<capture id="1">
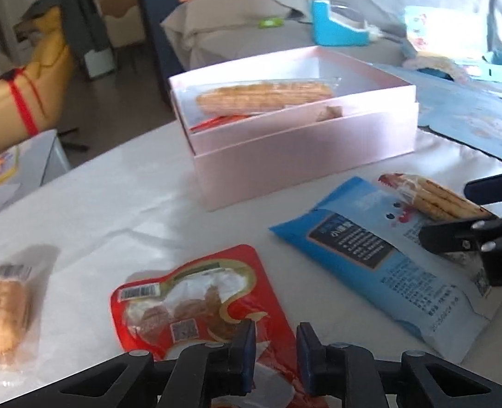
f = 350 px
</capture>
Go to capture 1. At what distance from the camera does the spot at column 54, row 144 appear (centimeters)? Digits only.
89.5
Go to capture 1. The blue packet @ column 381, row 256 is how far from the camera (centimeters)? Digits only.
18.6
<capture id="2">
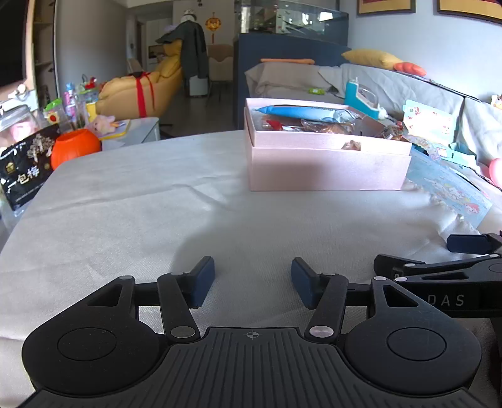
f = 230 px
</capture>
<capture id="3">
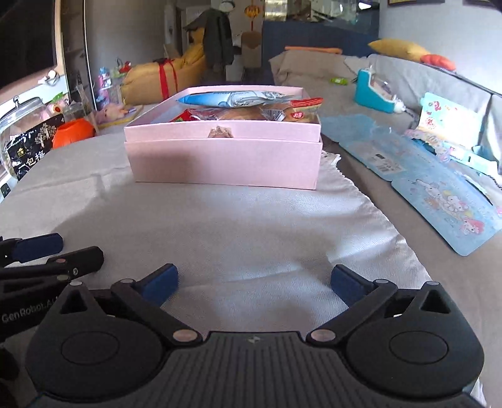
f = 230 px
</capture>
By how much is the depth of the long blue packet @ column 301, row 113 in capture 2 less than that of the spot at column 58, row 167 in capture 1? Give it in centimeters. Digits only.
55.9
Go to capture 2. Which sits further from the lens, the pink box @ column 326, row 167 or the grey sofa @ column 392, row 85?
grey sofa
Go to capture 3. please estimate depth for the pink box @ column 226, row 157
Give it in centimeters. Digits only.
21.0
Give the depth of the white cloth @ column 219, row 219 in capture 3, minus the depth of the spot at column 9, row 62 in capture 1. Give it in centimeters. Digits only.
-287.1
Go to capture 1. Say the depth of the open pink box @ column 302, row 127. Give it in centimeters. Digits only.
25.2
